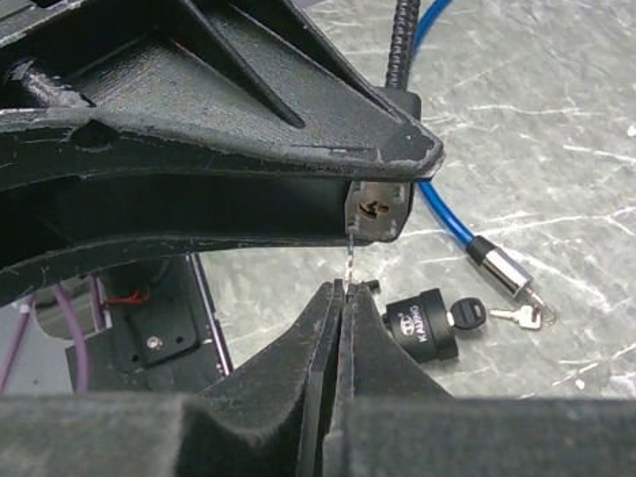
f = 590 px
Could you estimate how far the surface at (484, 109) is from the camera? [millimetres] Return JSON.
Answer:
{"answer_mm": 591}
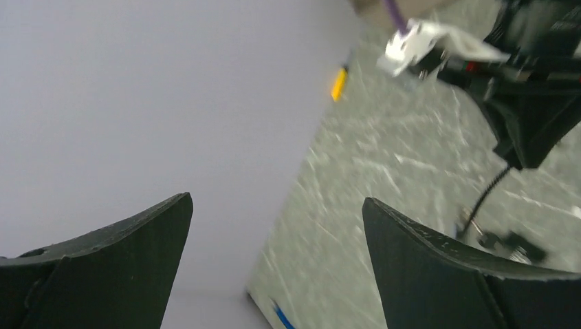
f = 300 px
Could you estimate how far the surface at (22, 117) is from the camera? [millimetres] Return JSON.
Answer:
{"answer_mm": 508}
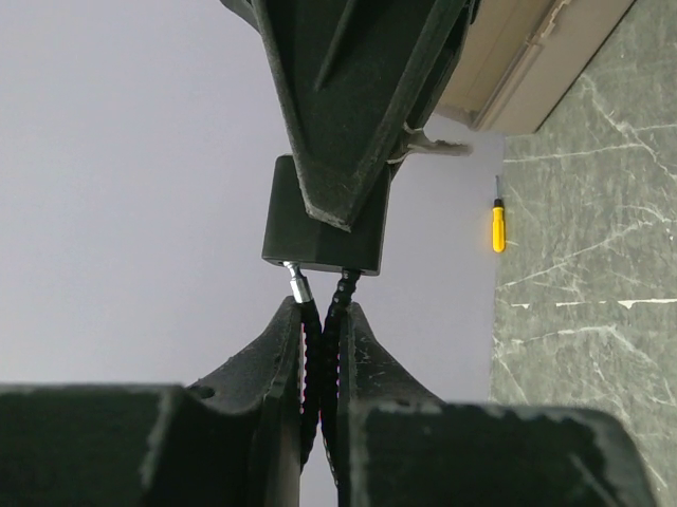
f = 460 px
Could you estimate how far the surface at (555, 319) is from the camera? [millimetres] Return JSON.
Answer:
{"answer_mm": 655}
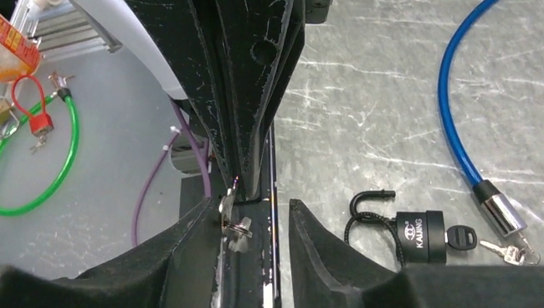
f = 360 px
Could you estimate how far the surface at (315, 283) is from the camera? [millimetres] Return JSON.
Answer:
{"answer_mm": 68}
